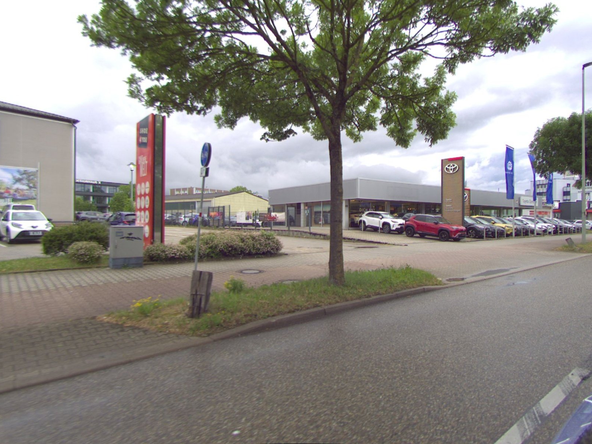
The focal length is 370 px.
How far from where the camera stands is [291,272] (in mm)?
9547

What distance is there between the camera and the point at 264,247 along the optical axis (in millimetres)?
13036

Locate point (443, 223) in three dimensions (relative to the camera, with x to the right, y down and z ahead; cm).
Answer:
(940, 10, 2317)

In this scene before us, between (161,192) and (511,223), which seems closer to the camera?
(161,192)

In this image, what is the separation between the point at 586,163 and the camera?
23115 mm

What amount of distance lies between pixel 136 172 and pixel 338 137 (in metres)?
7.99

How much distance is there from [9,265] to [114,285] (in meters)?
3.59

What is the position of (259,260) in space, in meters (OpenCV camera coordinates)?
(-1.17, 1.20, 12.02)

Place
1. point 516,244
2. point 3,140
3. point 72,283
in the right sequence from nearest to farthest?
point 72,283 < point 516,244 < point 3,140

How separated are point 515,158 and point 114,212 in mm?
29212

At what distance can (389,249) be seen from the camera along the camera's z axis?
16.5 metres

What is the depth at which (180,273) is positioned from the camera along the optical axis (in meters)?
9.13

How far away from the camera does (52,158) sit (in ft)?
116

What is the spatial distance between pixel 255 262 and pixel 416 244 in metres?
10.8

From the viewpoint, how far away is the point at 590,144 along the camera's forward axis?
2298 centimetres

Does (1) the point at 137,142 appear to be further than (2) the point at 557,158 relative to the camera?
No

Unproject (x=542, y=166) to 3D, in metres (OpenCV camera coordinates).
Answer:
(16.72, -3.60, 24.58)

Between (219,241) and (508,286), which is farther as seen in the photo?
(219,241)

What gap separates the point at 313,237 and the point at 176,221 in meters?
28.8

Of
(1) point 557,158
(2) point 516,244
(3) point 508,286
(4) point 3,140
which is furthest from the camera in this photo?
(4) point 3,140

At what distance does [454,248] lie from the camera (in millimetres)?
17918

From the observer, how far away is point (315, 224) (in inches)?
1349

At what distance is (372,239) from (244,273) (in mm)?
12710
